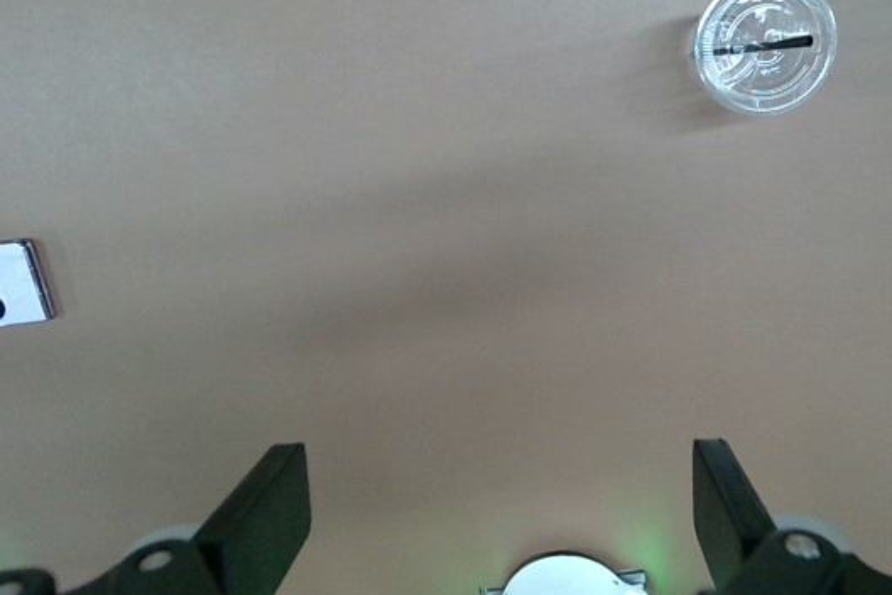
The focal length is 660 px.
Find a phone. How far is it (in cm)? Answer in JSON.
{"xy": [21, 281], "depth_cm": 64.7}
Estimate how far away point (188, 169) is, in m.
0.632
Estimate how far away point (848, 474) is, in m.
0.684
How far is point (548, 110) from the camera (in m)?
0.606
